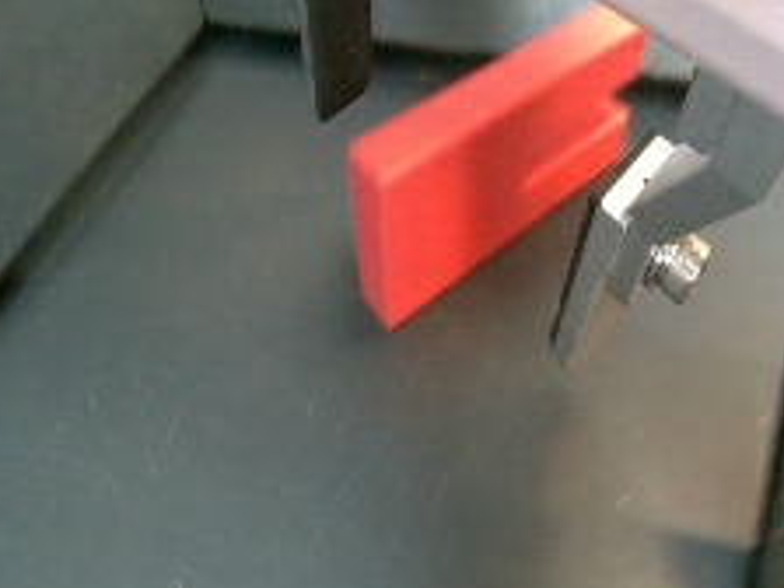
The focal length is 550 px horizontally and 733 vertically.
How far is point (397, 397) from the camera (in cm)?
14.5
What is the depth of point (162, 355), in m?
0.154
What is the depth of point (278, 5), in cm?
23.7
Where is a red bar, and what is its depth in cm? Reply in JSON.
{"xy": [439, 187], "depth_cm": 14.1}
